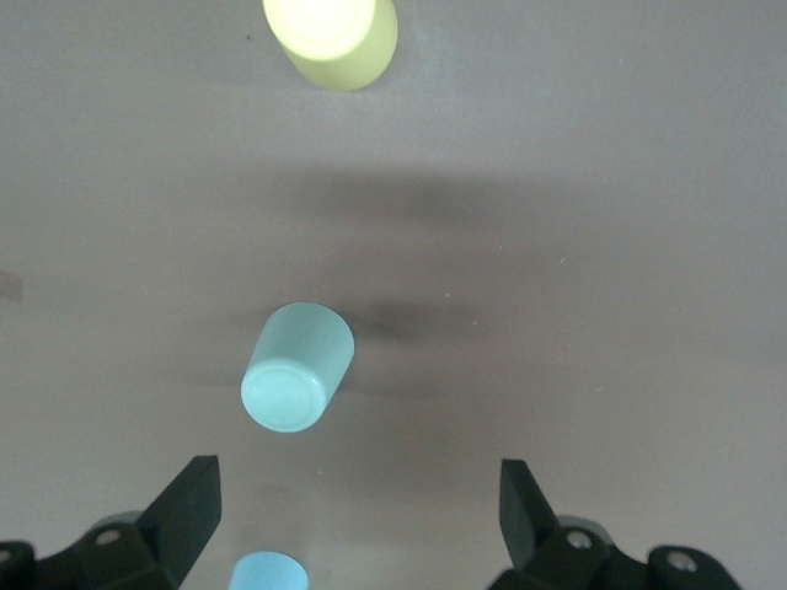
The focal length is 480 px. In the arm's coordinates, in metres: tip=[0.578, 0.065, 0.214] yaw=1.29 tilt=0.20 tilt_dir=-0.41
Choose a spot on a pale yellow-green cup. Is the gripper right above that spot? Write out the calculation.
Pale yellow-green cup: at (340, 42)
Going straight down, the gripper lands at: (386, 287)
Gap right in the picture ~ -0.018 m
Gap up in the picture ~ 0.157 m
Picture right, in the arm's axes = (cos(yaw), sin(yaw)) = (cos(1.29), sin(1.29)) = (0.277, 0.961)
Picture up, in the arm's axes = (-sin(yaw), cos(yaw)) = (-0.961, 0.277)
Move = gap right * picture right + gap up * picture up = -0.018 * (0.277, 0.961) + 0.157 * (-0.961, 0.277) = (-0.156, 0.026) m
Target = tip + move = (0.578, 0.065) + (-0.156, 0.026) = (0.422, 0.091) m
Length of the move = sqrt((-0.156)**2 + 0.026**2) = 0.158 m
Lined up (within 0.02 m)? 0.158 >= 0.02, so no
